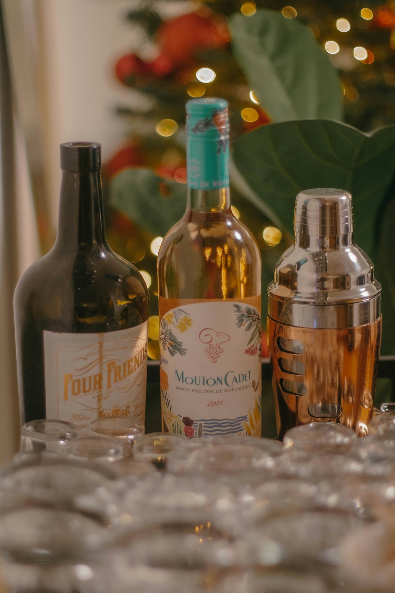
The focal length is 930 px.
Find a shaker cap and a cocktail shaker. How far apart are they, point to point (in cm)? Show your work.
Shaker cap: pixel (324, 267), depth ≈ 67.0 cm
Cocktail shaker: pixel (324, 320), depth ≈ 66.9 cm
Offset in the image plane ≈ 3.7 cm
Depth offset = 67.0 − 66.9 = 0.1 cm
Straight-line distance = √(offset in the image plane² + depth offset²) = √(3.7² + 0.1²) = 3.7 cm
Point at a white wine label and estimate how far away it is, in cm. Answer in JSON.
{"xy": [211, 369], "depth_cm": 67.6}
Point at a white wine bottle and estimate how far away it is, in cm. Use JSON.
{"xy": [209, 295], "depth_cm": 71.5}
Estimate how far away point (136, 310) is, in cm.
69.9
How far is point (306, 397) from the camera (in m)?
0.687
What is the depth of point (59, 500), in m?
0.527
